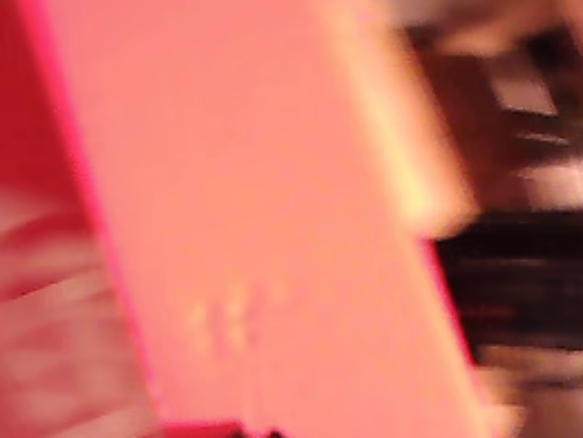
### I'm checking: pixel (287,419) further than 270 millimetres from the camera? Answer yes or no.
no

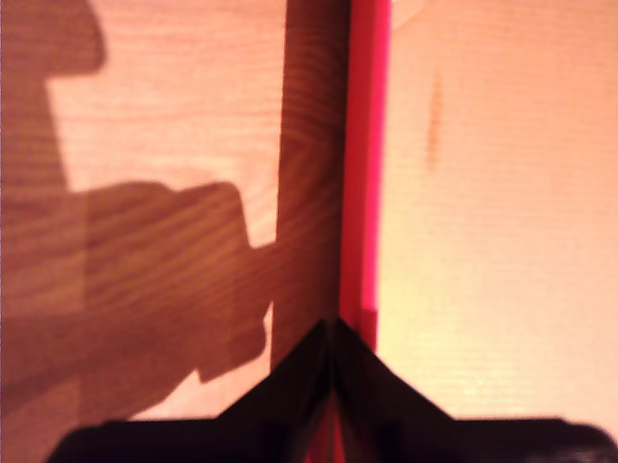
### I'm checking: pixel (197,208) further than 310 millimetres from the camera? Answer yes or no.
no

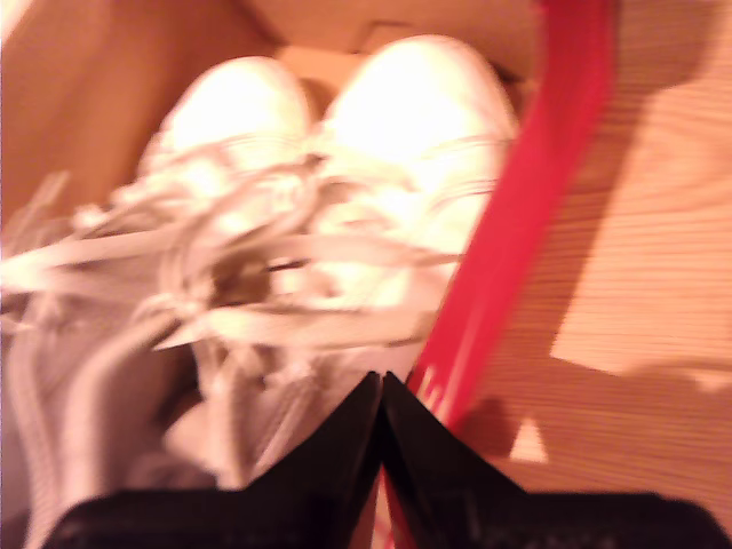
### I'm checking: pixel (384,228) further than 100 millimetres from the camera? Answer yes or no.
yes

